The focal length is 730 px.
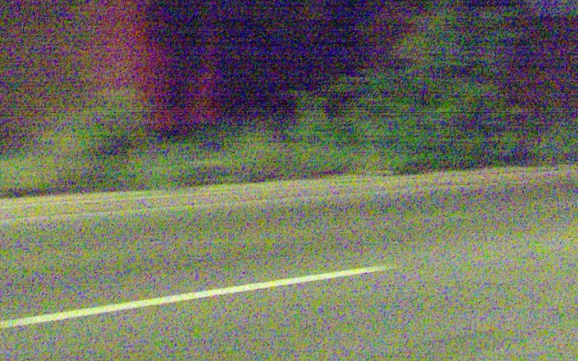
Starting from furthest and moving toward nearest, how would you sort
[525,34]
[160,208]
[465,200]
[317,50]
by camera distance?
[525,34]
[317,50]
[465,200]
[160,208]

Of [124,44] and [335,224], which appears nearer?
[335,224]

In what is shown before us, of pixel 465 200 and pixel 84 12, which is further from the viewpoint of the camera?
pixel 84 12

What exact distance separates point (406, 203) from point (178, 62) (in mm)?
14839

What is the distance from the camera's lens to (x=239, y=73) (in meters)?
29.4

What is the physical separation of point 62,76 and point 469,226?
31.9 feet

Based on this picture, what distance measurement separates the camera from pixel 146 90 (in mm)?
18933

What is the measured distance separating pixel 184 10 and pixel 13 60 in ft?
31.2

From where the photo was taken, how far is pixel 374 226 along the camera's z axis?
7.63 metres

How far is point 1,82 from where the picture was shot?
14711 millimetres

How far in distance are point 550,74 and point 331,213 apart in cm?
2302

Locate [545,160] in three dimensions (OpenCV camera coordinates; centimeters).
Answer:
(452, -36, 1314)

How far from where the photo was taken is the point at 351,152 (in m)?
11.7

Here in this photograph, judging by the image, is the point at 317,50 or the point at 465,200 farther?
the point at 317,50

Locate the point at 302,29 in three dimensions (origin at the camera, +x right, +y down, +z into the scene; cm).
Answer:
(36, -401, 1990)

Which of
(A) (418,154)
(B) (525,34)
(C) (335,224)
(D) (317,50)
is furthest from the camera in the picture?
(B) (525,34)

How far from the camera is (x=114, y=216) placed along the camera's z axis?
7705mm

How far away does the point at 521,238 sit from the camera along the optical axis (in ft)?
23.9

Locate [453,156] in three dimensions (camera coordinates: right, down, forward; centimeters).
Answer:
(266, -40, 1204)

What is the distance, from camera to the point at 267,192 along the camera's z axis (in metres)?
9.51

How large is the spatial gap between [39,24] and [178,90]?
8.18 meters

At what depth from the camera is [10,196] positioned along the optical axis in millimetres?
8052

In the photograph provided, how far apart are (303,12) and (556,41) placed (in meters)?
13.8
